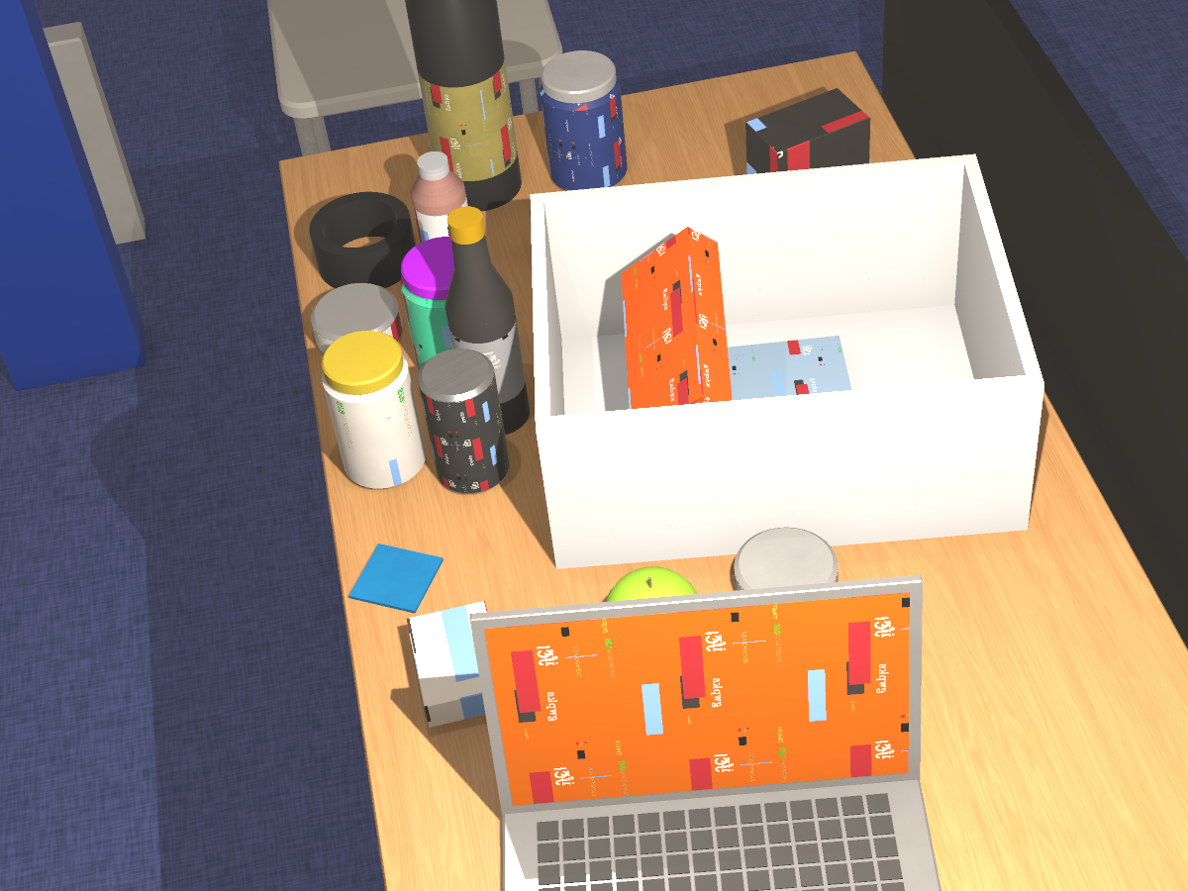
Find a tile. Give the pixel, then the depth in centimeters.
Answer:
(396, 578), 161.2 centimeters

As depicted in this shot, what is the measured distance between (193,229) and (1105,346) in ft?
7.012

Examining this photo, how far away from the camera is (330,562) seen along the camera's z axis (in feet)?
9.209

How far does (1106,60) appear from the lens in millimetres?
3530

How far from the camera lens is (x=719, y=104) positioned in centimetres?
206.1

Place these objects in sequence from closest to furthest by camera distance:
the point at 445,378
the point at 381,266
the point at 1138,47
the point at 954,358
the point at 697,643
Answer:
the point at 697,643 → the point at 445,378 → the point at 954,358 → the point at 381,266 → the point at 1138,47

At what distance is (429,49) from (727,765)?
2.618ft

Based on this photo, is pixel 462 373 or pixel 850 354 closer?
pixel 462 373

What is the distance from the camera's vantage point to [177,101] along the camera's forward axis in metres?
3.693

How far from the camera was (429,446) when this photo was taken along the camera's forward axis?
67.95 inches

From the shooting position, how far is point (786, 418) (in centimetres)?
149.1

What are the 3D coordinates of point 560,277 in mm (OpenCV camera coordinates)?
(-31, -156, 1755)

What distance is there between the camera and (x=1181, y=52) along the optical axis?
3.528 meters

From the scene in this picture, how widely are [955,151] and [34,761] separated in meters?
1.507

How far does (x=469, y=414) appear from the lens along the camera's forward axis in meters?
1.607

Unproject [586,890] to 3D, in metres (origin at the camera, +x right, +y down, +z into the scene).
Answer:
(-0.005, 0.324, 1.373)

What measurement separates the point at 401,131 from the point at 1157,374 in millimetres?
2251

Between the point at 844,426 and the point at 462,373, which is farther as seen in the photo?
the point at 462,373

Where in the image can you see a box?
[447,663]
